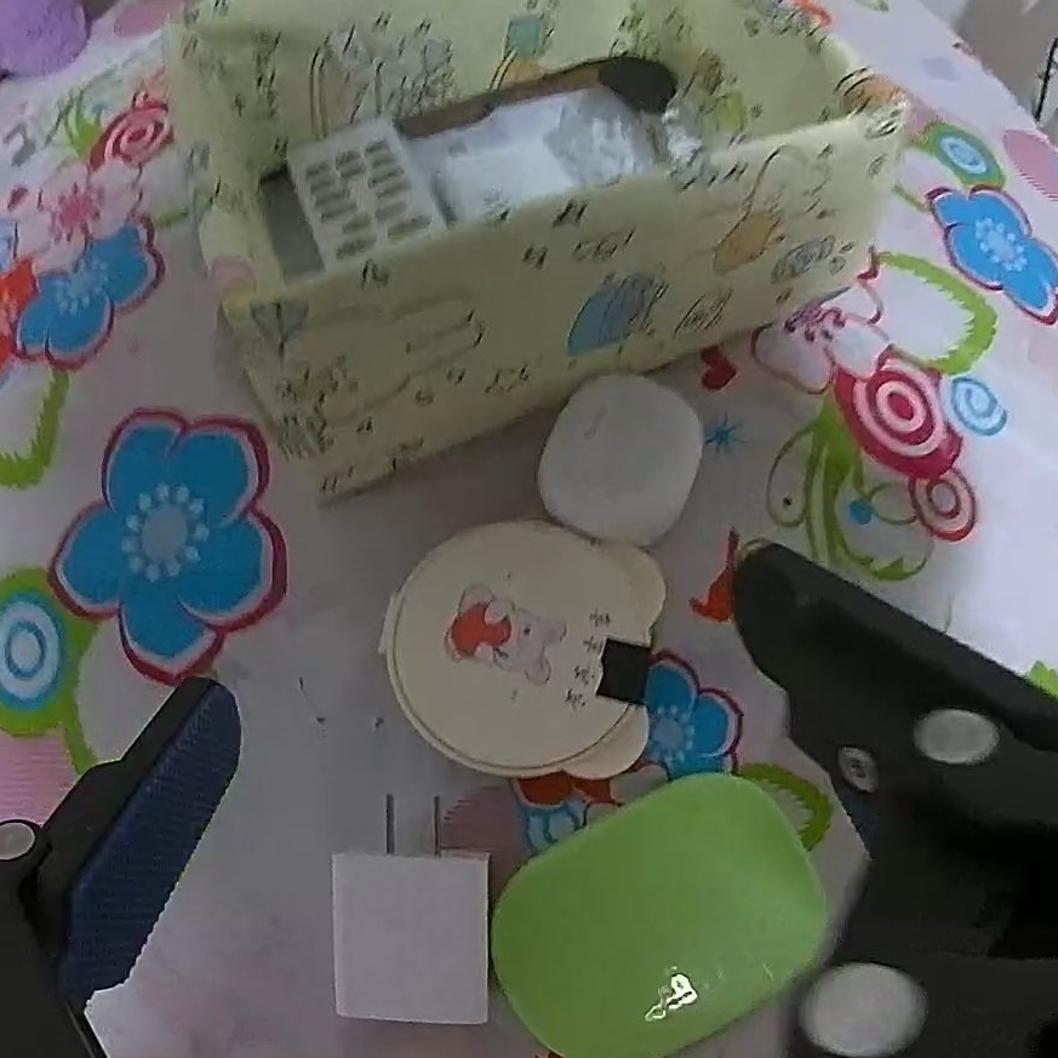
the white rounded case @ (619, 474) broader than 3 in no
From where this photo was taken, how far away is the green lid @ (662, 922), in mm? 174 mm
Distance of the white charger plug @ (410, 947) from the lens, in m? 0.157 m
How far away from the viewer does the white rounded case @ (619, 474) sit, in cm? 21.8 cm
